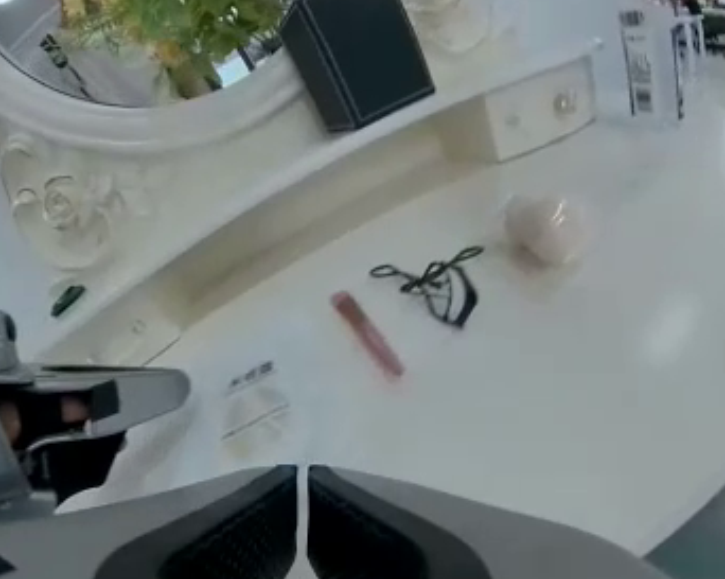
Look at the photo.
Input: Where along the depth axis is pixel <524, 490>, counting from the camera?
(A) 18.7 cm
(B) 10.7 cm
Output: (B) 10.7 cm
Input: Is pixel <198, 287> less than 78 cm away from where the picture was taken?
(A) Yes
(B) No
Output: (A) Yes
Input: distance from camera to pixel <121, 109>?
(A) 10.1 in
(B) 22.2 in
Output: (A) 10.1 in
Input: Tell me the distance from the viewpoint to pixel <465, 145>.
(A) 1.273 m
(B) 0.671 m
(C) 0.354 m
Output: (C) 0.354 m
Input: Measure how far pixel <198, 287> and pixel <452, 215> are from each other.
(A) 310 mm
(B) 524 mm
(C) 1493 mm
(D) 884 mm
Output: (A) 310 mm
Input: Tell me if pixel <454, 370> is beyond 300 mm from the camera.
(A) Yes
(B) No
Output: (B) No
